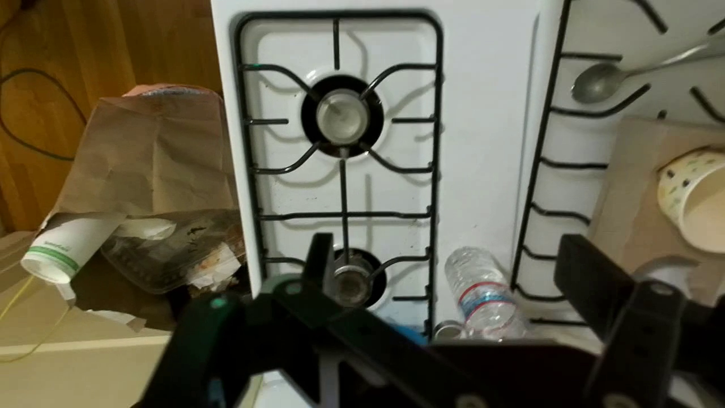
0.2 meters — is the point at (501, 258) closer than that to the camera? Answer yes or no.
no
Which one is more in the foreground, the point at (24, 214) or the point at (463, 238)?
the point at (463, 238)
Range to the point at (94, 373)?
approximately 1.030 meters
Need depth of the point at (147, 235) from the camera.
approximately 0.660 meters
